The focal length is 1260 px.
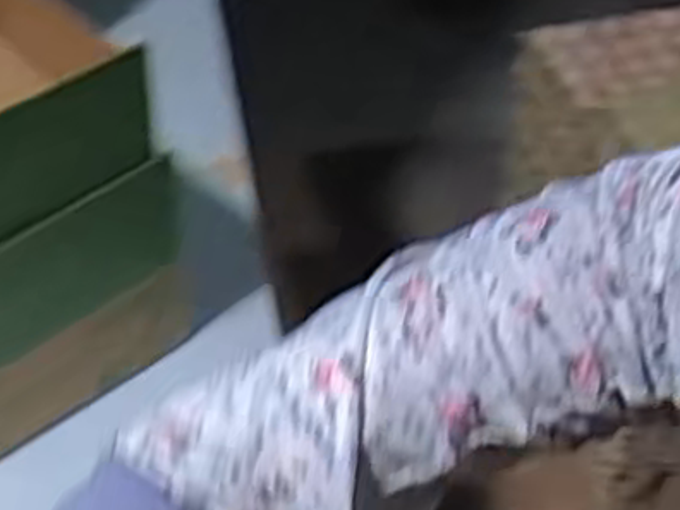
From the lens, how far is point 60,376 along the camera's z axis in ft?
2.837

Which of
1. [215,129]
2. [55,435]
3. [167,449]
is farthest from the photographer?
[215,129]

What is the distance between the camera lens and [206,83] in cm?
138.8

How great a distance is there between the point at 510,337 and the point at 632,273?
0.044 meters

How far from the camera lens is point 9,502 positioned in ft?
2.783

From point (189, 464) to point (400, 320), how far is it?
0.279 ft

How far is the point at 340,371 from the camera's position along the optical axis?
1.336ft

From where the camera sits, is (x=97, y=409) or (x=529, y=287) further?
(x=97, y=409)

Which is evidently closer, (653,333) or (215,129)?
(653,333)

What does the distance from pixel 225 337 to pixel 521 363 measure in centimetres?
53.3

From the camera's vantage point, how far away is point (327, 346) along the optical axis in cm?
41.5

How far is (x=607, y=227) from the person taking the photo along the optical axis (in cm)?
42.4

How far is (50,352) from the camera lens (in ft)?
2.768

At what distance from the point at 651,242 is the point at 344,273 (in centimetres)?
218.4

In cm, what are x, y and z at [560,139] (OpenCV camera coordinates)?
(34.3, -18.0, 200.5)

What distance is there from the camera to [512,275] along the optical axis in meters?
0.422

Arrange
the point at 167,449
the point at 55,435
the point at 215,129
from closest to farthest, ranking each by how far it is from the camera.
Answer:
the point at 167,449 < the point at 55,435 < the point at 215,129

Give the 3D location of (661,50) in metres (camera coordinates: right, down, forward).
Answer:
(0.496, -0.316, 1.998)

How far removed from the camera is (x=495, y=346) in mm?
416

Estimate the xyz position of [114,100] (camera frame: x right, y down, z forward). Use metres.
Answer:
(-0.135, -0.092, 0.748)

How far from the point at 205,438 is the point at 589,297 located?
13.2cm

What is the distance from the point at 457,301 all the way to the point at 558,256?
0.119 ft

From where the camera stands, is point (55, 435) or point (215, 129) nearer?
point (55, 435)
